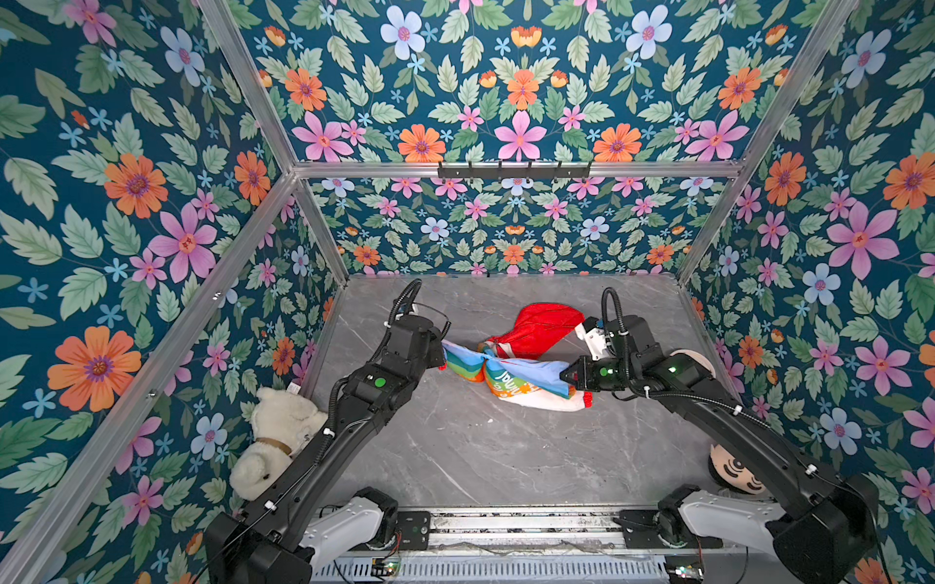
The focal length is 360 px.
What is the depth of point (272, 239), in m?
0.90
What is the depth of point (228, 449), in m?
0.76
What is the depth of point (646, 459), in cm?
85.4
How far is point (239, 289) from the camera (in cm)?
79.2
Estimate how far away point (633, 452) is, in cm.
86.1
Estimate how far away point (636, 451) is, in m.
0.86
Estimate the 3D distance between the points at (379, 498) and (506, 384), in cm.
35.7
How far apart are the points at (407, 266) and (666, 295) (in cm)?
88.1
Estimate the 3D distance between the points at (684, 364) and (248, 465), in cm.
85.1
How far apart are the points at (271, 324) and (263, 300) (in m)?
0.07
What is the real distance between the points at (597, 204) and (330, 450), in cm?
93.7
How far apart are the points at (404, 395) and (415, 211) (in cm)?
68.2
